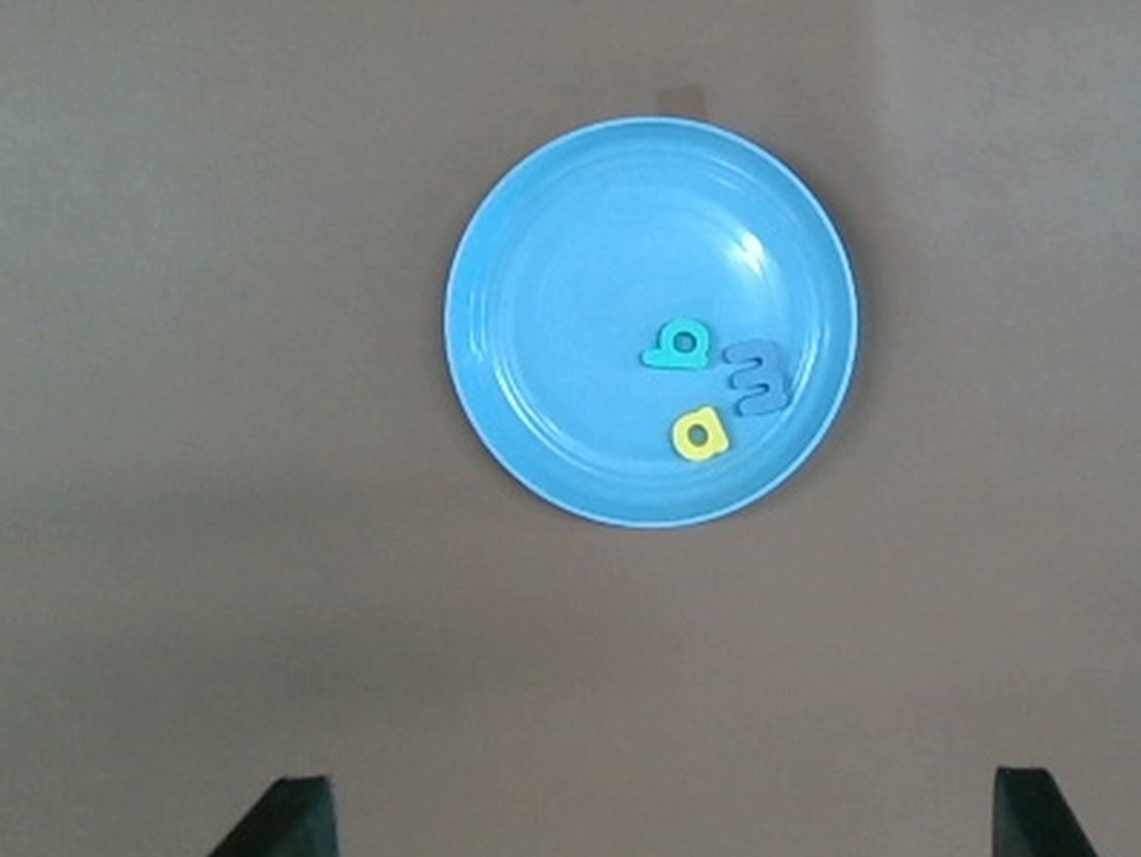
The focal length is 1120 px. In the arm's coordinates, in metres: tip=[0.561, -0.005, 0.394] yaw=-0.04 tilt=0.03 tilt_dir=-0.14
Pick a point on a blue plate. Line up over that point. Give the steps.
Blue plate: at (646, 224)
Spot straight below the gripper: (697, 427)
Gap right in the picture: about -0.023 m
Gap up in the picture: about 0.101 m
Picture right, in the arm's axes = (cos(yaw), sin(yaw)) = (cos(-0.04), sin(-0.04)) = (0.999, -0.040)
Picture up, in the arm's axes = (-sin(yaw), cos(yaw)) = (0.040, 0.999)
Move = gap right * picture right + gap up * picture up = -0.023 * (0.999, -0.040) + 0.101 * (0.040, 0.999) = (-0.019, 0.102) m
New position = tip + move = (0.561, -0.005) + (-0.019, 0.102) = (0.542, 0.097) m
Distance to move = sqrt((-0.019)^2 + 0.102^2) = 0.104 m
Lined up before moving (within 0.02 m)? 0.104 >= 0.02, so no
